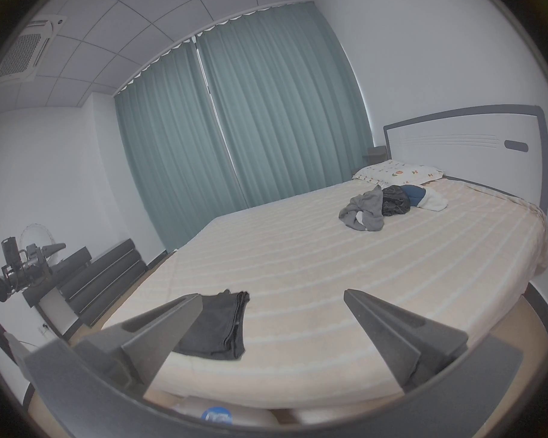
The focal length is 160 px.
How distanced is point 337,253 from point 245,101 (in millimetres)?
1800

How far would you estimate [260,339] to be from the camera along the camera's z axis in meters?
0.30

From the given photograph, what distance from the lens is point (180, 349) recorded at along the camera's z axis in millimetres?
290

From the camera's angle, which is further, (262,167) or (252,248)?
(262,167)

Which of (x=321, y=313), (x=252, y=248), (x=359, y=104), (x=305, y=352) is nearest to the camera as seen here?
(x=305, y=352)

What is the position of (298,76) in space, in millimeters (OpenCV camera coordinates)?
(288, -1568, 1334)

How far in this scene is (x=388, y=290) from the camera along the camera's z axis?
0.31 m

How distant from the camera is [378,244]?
476mm

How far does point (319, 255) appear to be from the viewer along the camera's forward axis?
1.760ft

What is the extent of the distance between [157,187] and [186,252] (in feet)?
5.17

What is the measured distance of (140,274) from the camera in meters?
1.65

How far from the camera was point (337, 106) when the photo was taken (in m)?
1.44

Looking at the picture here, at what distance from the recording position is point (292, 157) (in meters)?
1.68

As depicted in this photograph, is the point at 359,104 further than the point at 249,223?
Yes

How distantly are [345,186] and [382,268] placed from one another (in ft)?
3.41

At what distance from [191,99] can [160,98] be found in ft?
1.71

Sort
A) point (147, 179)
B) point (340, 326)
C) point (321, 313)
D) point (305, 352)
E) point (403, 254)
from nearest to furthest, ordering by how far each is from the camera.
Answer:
point (305, 352) < point (340, 326) < point (321, 313) < point (403, 254) < point (147, 179)

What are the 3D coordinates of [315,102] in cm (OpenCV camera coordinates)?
(46.2, -127.8, 144.0)

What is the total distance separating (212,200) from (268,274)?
1.65 meters

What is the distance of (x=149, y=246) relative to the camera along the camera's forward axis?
6.353 feet

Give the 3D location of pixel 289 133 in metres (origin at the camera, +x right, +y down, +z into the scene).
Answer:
(0.181, -0.947, 1.585)

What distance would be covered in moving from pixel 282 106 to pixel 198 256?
166.9 centimetres

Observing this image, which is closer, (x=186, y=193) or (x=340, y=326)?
(x=340, y=326)
